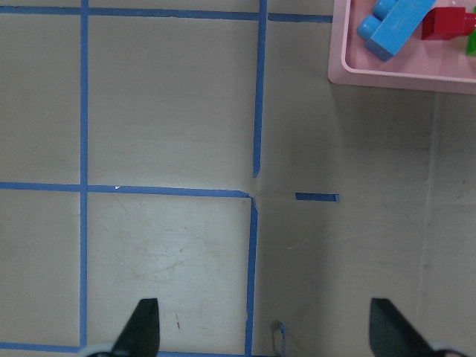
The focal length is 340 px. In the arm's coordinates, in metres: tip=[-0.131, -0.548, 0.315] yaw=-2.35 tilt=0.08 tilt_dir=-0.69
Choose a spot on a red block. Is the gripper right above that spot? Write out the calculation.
Red block: pixel (445, 22)
Spot straight below the gripper: (252, 212)
Error right in the image ≈ 0.240 m
Error up in the image ≈ 0.236 m
Image right, in the arm's axes = (cos(yaw), sin(yaw)) = (cos(-2.35), sin(-2.35)) = (-0.703, -0.711)
Image up, in the arm's axes = (-sin(yaw), cos(yaw)) = (0.711, -0.703)
Move = error right × image right + error up × image up = 0.240 × (-0.703, -0.711) + 0.236 × (0.711, -0.703) = (-0.001, -0.337) m
New position = tip + move = (-0.131, -0.548) + (-0.001, -0.337) = (-0.132, -0.885) m
Length of the move = √((-0.001)² + (-0.337)²) = 0.337 m
Lined up (within 0.02 m)? 0.337 ≥ 0.02, so no
